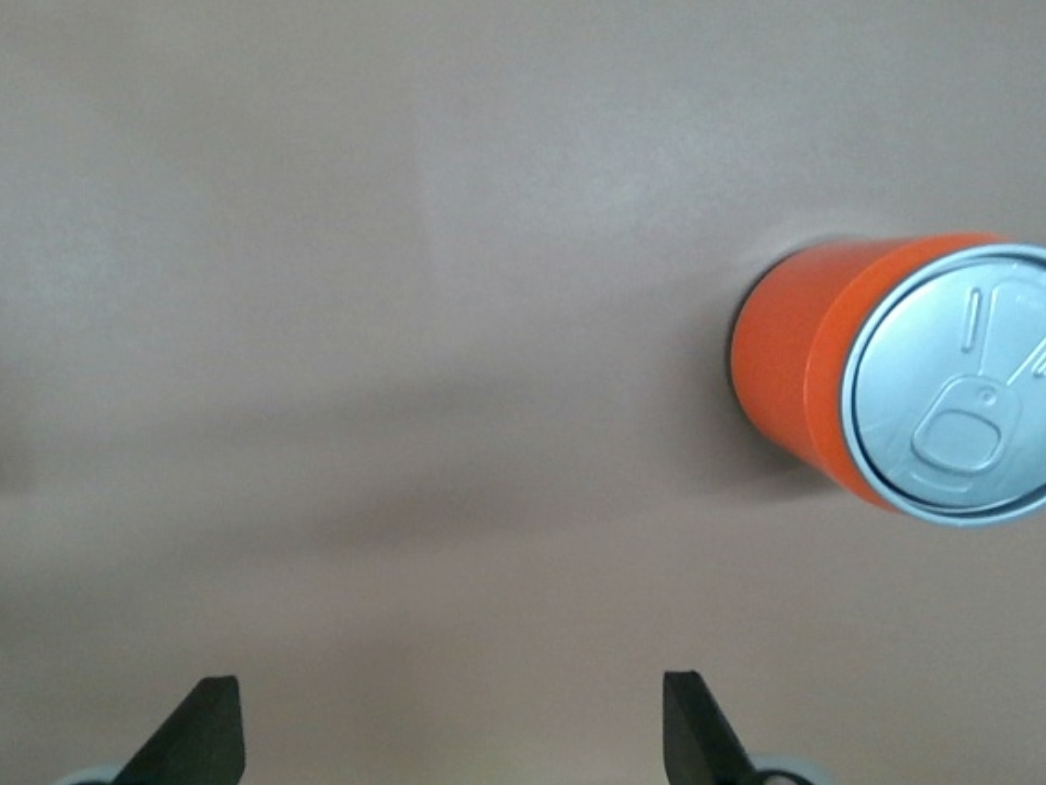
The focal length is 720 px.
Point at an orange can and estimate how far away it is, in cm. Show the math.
Position in the image: (909, 365)
Opposite edges: (909, 239), (909, 513)
Size in the image = 513 - 239 = 274 px
Real size ≈ 16.6 cm
Depth = focal length × real size / size in the image = 720 × 16.6 / 274 = 43.6 cm
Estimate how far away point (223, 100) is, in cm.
57.6
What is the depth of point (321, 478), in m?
0.651
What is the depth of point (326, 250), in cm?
60.2
